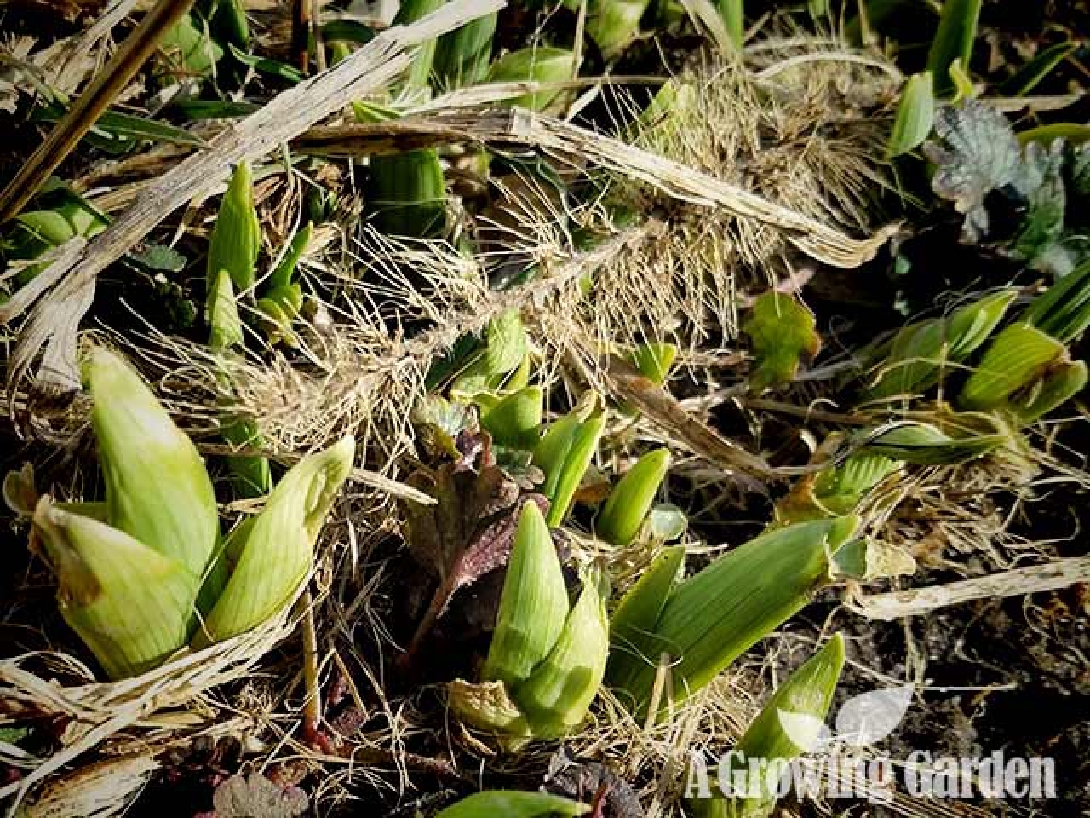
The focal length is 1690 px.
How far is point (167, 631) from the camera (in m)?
0.342
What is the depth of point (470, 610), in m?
0.379
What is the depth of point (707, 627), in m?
0.371
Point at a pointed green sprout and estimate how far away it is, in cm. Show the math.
Location: (722, 609)
Edge pixels: (610, 684), (857, 520)
Apparent span = √((857 − 610)² + (684 − 520)²) = 296 px
True span ≈ 6.5 cm
Distance from the camera = focal length × true span / apparent span = 1690 × 6.5 / 296 = 37.1 cm
